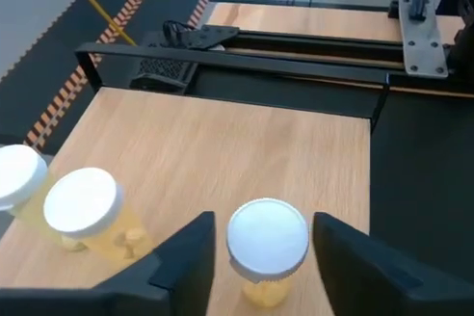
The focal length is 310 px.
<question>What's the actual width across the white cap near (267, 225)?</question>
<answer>26 millimetres</answer>
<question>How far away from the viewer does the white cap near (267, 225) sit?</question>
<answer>103 millimetres</answer>
